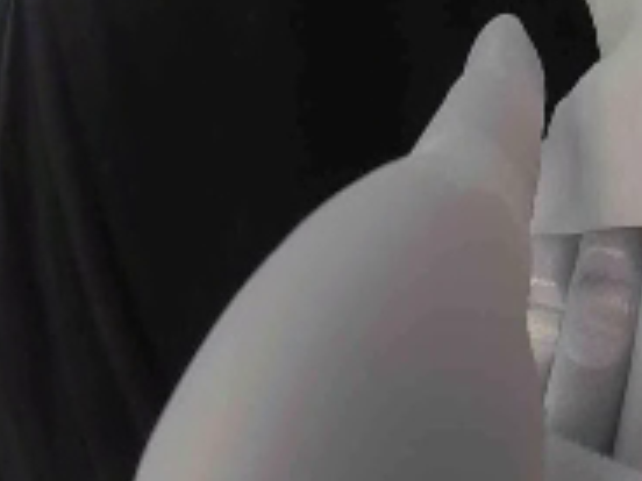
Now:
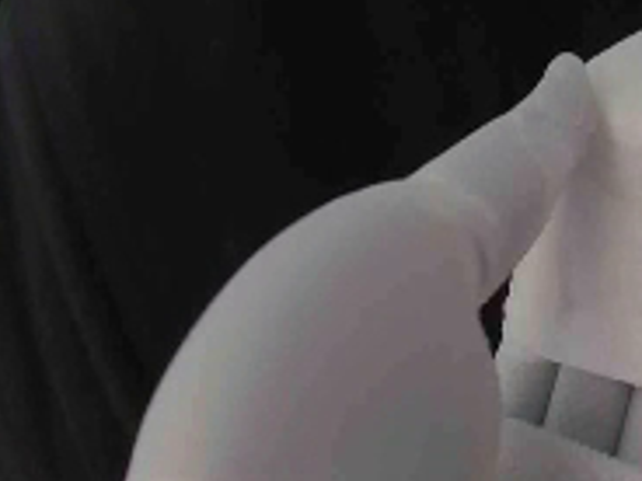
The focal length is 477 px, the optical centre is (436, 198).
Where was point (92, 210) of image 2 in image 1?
[106, 167]
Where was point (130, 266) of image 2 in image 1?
[140, 228]
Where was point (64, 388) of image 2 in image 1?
[64, 341]
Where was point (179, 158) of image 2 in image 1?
[197, 126]
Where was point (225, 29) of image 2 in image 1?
[253, 1]
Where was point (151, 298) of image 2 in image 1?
[158, 263]
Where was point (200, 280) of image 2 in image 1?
[209, 252]
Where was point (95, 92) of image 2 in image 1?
[118, 48]
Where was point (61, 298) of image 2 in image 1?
[68, 250]
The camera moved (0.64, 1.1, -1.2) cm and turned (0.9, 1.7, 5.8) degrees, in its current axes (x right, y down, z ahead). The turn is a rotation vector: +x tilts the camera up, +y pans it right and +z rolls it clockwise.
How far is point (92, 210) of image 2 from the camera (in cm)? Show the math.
Same point in image 1: (106, 167)
Lens distortion: too large to triangulate
Depth ≈ 72.8 cm
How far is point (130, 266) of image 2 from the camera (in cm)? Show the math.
Same point in image 1: (140, 228)
Lens distortion: too large to triangulate
Depth ≈ 69.2 cm
